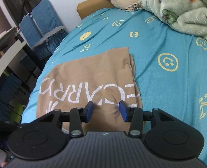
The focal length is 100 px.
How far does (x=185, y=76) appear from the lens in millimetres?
180

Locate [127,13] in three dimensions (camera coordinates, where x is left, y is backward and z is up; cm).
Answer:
(-15.6, -52.9, 46.1)

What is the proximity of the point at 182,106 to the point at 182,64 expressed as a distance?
0.396ft

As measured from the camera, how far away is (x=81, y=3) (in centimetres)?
82.5

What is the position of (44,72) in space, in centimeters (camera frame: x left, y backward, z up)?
(27.8, -41.6, 5.0)

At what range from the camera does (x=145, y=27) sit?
366mm

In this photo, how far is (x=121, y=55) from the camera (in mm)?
230

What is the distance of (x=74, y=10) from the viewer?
3.095 ft

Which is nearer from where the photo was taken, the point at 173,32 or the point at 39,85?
the point at 173,32

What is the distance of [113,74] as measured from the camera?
0.198 metres

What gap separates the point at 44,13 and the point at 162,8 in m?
1.363

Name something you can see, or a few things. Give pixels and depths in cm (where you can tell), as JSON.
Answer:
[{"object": "garment", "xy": [90, 74], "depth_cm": 21.4}, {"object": "white desk", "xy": [9, 53]}, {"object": "pale green fleece blanket", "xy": [178, 14], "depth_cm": 22.0}]

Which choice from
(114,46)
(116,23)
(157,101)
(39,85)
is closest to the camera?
(157,101)

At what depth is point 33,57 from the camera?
73.6 cm

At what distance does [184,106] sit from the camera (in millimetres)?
144

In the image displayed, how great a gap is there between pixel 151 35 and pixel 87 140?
38.5cm

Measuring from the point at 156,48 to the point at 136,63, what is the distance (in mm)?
95

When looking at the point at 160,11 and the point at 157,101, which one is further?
the point at 160,11
